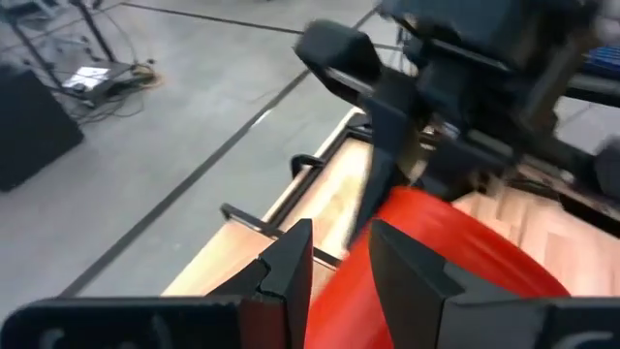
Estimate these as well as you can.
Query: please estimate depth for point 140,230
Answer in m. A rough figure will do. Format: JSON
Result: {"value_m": 1.6}
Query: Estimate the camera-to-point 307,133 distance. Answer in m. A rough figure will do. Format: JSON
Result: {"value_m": 2.1}
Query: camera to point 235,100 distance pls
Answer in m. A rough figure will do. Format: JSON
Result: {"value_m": 2.4}
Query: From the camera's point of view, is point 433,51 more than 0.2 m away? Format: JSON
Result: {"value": false}
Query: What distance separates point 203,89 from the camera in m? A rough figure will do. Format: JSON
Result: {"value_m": 2.6}
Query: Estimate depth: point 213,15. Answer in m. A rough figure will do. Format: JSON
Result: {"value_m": 3.7}
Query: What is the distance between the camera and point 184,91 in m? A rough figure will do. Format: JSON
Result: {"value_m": 2.6}
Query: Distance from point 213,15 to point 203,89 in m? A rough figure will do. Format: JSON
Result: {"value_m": 1.7}
